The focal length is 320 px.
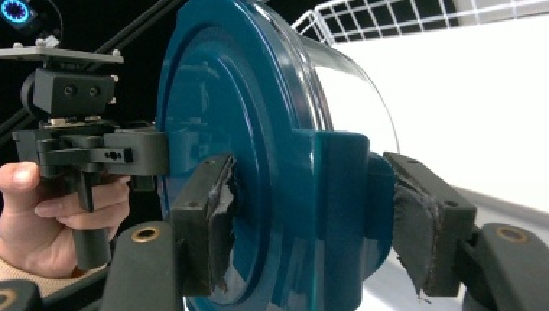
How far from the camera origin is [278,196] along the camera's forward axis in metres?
0.084

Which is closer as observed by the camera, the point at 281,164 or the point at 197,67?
the point at 281,164

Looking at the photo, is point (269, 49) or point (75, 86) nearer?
point (269, 49)

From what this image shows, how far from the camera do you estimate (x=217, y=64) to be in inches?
4.39

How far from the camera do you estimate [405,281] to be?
0.344 metres

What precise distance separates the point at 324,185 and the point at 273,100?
2.7 cm

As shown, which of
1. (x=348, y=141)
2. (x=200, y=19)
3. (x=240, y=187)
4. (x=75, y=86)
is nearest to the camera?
(x=348, y=141)

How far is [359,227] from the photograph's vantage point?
0.077 m

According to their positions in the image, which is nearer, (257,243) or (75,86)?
(257,243)

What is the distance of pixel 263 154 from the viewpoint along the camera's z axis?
88 mm

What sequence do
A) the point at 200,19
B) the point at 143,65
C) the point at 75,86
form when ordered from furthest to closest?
the point at 143,65, the point at 75,86, the point at 200,19

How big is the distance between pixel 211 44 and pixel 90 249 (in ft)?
0.700

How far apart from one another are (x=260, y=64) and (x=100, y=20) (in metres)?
1.020

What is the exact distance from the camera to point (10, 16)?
0.800 metres

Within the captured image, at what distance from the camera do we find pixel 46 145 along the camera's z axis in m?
0.188

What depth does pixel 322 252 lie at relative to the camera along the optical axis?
0.074 meters

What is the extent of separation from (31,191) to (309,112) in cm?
22.7

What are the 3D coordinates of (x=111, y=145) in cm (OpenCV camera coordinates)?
(-9.1, -0.6, 17.7)

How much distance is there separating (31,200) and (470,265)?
10.49 inches

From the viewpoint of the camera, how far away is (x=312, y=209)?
73 millimetres

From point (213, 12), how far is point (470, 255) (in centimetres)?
10.6

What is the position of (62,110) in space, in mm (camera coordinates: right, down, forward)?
(-155, -33, 232)

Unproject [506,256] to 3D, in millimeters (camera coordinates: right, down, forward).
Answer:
(43, 19, 56)
